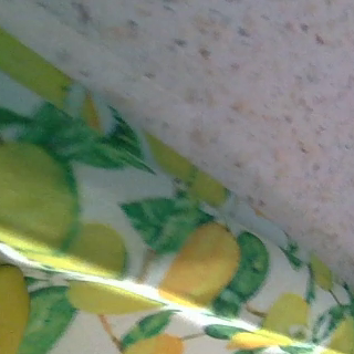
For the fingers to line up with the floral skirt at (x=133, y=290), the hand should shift 2 cm to the left.
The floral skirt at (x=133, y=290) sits 9 cm from the camera.
